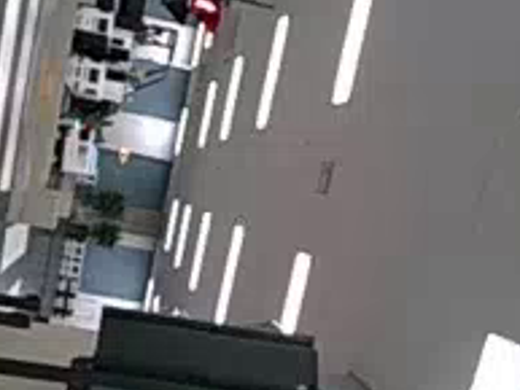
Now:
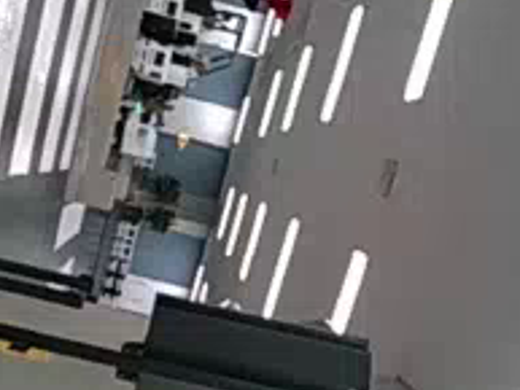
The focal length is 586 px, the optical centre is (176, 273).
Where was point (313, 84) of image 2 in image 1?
[247, 93]
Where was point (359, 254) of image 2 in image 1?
[303, 255]
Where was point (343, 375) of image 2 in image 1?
[292, 373]
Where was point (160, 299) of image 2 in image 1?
[106, 311]
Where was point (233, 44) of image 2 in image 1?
[166, 57]
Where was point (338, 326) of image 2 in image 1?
[287, 327]
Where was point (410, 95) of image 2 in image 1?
[338, 99]
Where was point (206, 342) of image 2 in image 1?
[155, 352]
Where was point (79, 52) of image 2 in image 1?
[11, 73]
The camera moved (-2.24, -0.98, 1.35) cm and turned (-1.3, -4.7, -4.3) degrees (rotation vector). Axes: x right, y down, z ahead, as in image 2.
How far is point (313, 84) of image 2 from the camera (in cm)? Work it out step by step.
Match in image 1: (247, 93)
Lens distortion: small
With the camera's turn undone = (247, 93) rotated by (1.3, 4.7, 4.3) degrees = (311, 83)
Shift in x = 311 - 313 = -2 px, too small to triangulate
Estimated depth ~ 691.1 cm
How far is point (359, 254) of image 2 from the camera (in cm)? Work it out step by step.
Match in image 1: (303, 255)
Lens distortion: small
With the camera's turn undone = (303, 255) rotated by (1.3, 4.7, 4.3) degrees = (356, 253)
Shift in x = 356 - 359 = -3 px, too small to triangulate
Estimated depth ~ 422.6 cm
